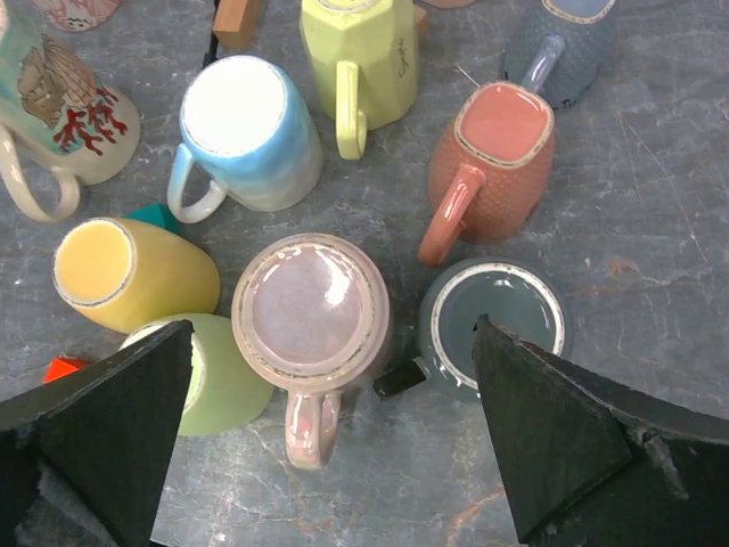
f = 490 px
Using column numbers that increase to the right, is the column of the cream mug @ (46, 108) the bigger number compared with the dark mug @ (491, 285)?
No.

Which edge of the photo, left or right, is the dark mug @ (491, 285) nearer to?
Right.

